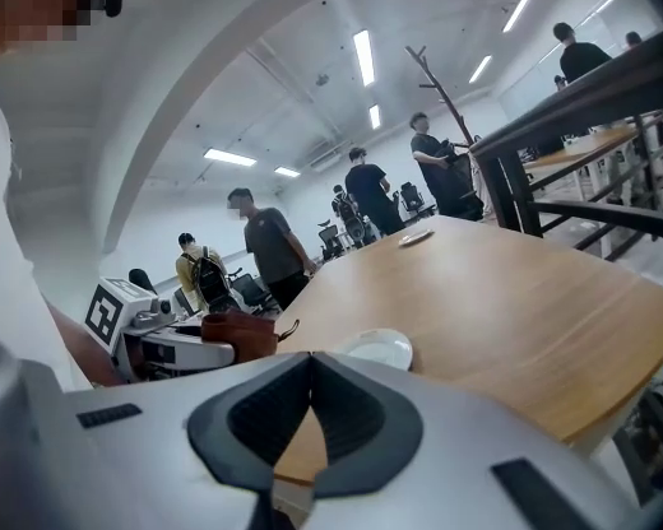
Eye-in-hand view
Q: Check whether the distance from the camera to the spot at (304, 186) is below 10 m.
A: yep
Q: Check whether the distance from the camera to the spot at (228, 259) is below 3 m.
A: nope
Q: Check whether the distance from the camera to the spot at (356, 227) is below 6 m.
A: yep
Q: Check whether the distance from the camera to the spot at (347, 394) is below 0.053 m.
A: nope
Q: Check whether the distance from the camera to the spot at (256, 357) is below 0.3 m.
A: yep
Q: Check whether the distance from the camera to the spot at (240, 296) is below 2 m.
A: nope
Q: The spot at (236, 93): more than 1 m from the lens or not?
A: yep
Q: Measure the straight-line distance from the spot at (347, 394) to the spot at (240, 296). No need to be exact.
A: roughly 4.1 m
